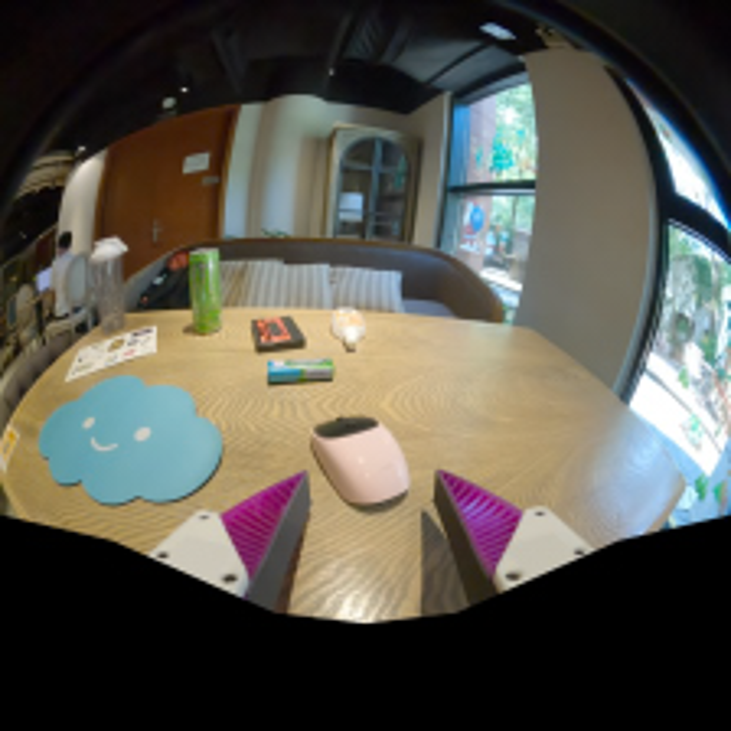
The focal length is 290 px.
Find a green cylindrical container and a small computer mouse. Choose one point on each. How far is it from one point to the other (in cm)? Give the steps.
Green cylindrical container: pixel (203, 262), depth ≈ 40.5 cm
Small computer mouse: pixel (360, 455), depth ≈ 22.5 cm
Difference across the image ≈ 36.5 cm
Depth difference = 40.5 - 22.5 = 18.0 cm
Straight-line distance = sqrt(difference across the image^2 + depth difference^2) = sqrt(36.5^2 + 18.0^2) = 40.7 cm
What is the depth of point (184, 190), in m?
2.092
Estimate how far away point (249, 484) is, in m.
0.209
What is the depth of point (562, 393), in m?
0.398
